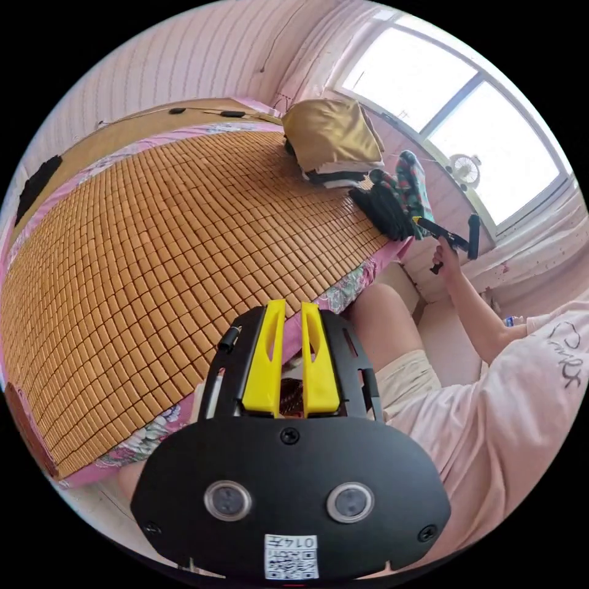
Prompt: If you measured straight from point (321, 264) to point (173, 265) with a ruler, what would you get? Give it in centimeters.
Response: around 36.1 cm

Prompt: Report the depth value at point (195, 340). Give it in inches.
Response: around 10.9 in

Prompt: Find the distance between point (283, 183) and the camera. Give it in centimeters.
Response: around 54.3 cm

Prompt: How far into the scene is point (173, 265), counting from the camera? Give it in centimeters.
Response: around 30.8 cm

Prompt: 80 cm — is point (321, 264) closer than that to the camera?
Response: yes

